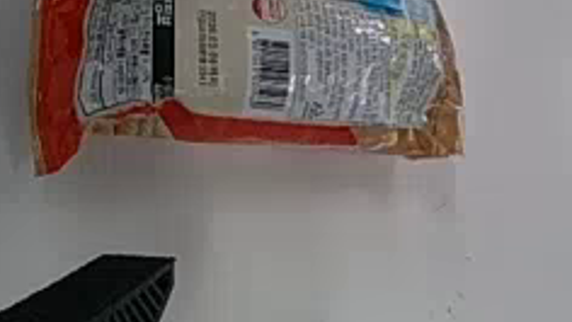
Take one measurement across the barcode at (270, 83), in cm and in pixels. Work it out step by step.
Real size ≈ 3.0 cm
Edge pixels: (269, 109), (272, 39)
Apparent size = sqrt((272 - 269)^2 + (109 - 39)^2) = 70 px
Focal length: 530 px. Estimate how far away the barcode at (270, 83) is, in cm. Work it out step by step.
Distance = focal length * real size / apparent size = 530 * 3.0 / 70 = 22.7 cm
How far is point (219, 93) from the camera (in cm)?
21.5
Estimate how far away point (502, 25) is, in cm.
42.2
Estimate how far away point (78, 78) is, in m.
0.203
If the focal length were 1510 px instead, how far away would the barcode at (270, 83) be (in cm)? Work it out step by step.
Distance = focal length * real size / apparent size = 1510 * 3.0 / 70 = 64.7 cm
